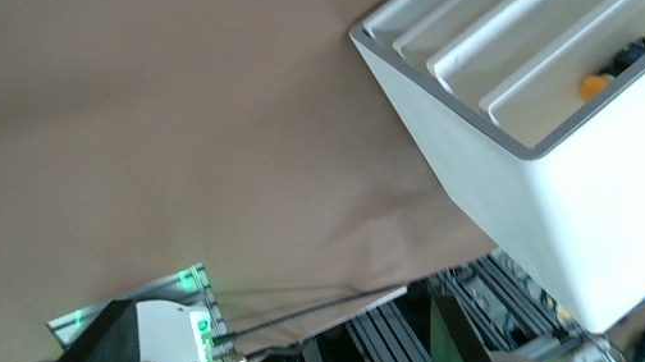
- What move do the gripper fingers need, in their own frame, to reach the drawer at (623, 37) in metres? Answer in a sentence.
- Go 0.273 metres to the right, 0.109 metres up and 0.271 metres forward.
